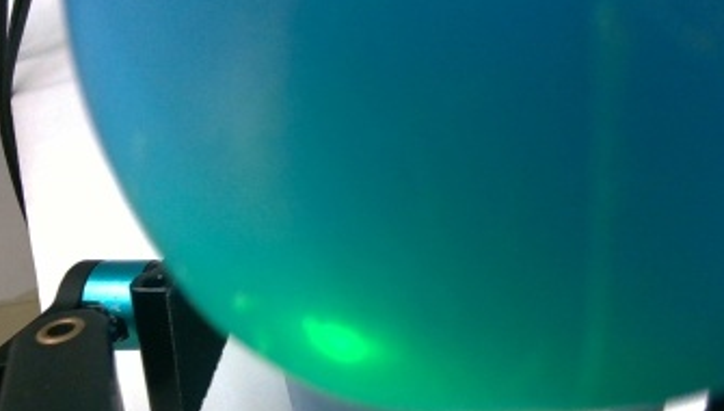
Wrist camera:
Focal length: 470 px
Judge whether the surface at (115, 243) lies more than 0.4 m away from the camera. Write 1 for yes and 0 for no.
0

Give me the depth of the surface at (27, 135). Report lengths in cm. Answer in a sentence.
Relative to the camera, the surface at (27, 135) sits at a depth of 27.6 cm.

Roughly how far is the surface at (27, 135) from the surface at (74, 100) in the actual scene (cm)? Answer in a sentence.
From the surface at (27, 135) to the surface at (74, 100) it is 3.7 cm.

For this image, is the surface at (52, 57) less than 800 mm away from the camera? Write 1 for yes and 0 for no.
1

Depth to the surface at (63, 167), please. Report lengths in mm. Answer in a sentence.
The camera sees the surface at (63, 167) at a depth of 252 mm.

